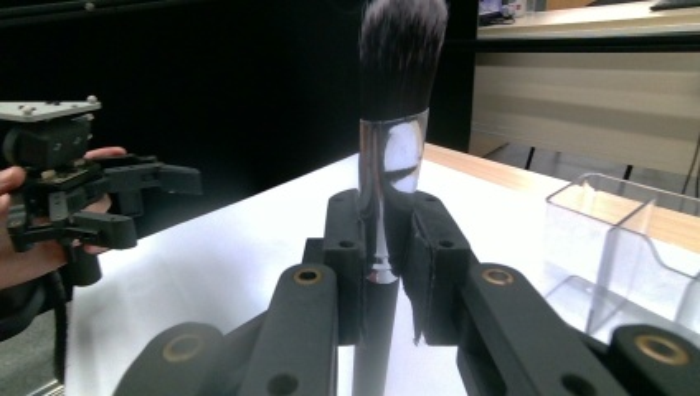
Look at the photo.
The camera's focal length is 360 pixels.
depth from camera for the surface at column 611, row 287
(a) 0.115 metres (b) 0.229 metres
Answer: (b)
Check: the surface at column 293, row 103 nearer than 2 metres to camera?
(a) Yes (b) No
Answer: (a)
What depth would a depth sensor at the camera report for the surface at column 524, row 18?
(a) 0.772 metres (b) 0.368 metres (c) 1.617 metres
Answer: (c)
